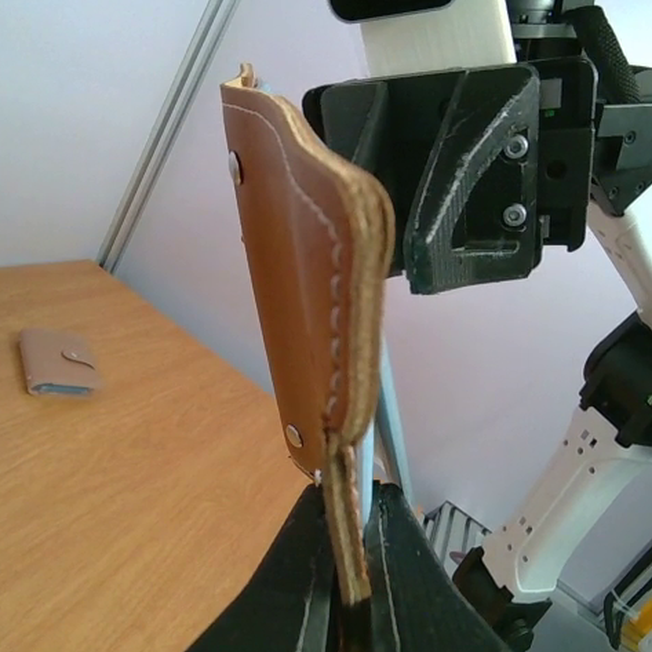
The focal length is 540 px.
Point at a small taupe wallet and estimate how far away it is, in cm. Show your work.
Pixel: (58, 360)
Opposite edges: (24, 361), (94, 361)
Apparent size = 94 - 24 = 70 px
Actual size ≈ 7.8 cm
Distance from the camera = focal length · actual size / apparent size = 540 · 7.8 / 70 = 60.2 cm
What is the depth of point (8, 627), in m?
0.40
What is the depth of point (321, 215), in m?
0.07
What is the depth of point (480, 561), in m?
0.54
